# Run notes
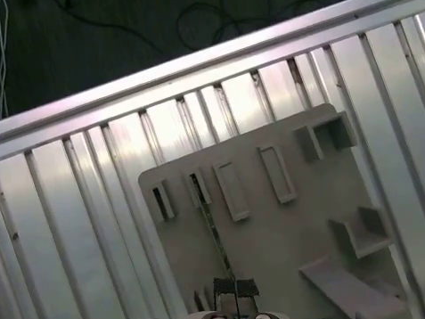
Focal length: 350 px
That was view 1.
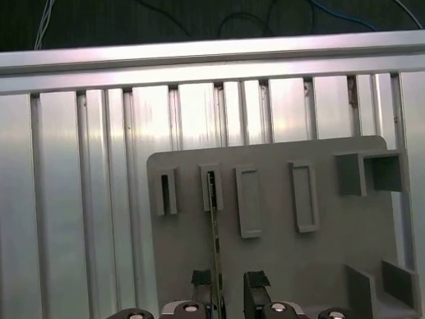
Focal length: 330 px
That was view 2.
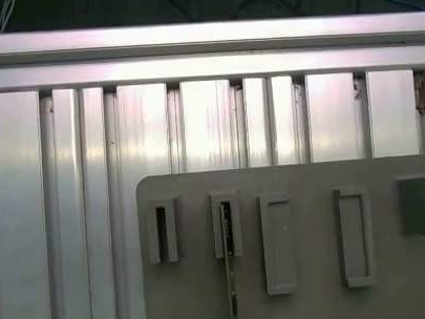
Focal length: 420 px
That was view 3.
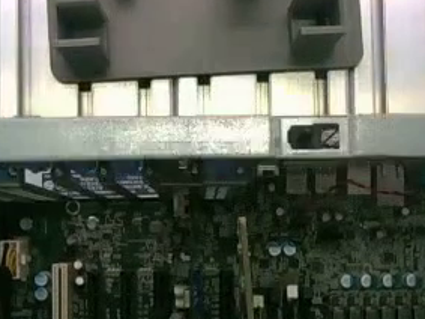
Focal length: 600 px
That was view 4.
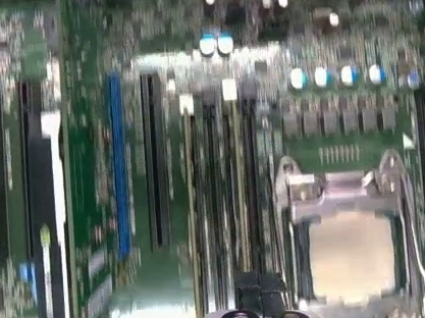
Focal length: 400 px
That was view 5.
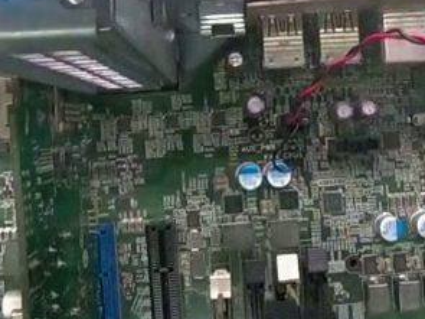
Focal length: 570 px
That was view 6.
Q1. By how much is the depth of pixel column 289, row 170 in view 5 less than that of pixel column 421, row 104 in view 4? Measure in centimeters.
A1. 20 cm

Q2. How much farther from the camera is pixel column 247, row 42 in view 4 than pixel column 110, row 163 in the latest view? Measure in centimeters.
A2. 21 cm

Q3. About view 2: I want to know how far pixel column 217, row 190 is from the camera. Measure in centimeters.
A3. About 25 cm

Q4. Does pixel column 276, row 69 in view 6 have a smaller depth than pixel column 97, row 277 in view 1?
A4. Yes

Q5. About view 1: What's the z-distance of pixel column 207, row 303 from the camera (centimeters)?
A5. About 33 cm

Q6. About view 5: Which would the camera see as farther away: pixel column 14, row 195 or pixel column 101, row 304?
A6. Pixel column 14, row 195

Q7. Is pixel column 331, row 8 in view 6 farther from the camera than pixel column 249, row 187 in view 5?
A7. No

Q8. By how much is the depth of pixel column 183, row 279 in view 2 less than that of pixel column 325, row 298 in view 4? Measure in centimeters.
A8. 10 cm

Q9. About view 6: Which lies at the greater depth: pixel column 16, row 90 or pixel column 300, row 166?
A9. Pixel column 300, row 166

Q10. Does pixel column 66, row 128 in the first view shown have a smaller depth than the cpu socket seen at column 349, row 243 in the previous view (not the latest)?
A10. No

